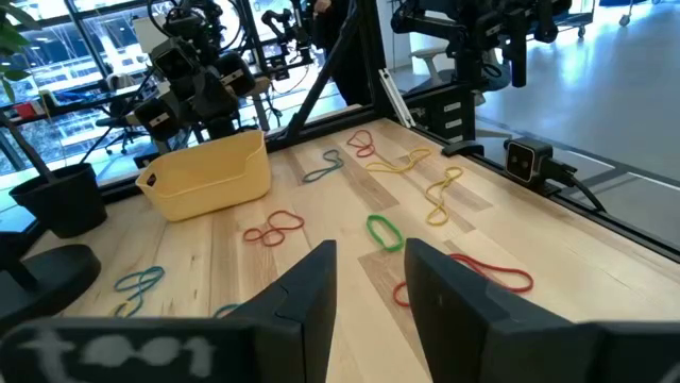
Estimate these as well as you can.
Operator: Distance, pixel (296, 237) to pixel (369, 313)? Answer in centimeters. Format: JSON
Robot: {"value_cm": 16.4}
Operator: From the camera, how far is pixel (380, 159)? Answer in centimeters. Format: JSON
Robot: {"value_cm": 60.8}
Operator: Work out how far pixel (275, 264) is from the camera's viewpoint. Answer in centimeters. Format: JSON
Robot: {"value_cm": 40.6}
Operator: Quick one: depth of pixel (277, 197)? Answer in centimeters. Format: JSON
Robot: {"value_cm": 56.1}
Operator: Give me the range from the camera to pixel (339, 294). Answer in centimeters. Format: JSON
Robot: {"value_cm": 34.2}
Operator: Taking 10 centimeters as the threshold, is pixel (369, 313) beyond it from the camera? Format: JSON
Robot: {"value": true}
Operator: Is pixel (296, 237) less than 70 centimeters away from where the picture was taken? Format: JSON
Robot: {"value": true}
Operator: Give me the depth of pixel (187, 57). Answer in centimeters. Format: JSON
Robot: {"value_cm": 52.1}
